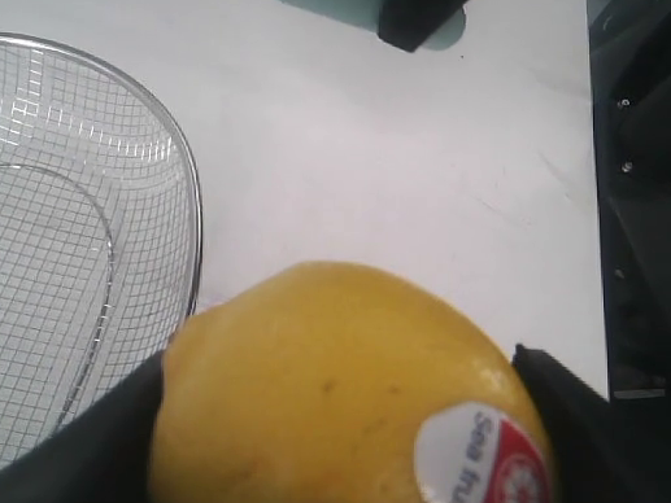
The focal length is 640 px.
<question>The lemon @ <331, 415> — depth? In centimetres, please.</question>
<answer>8.0 cm.</answer>
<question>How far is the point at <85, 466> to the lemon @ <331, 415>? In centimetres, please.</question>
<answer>3.0 cm.</answer>
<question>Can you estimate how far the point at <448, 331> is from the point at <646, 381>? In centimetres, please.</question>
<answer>44.2 cm.</answer>
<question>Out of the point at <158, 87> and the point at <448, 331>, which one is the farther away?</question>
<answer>The point at <158, 87>.</answer>
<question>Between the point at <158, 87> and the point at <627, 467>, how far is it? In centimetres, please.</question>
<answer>42.2 cm.</answer>
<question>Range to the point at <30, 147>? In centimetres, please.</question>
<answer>36.8 cm.</answer>
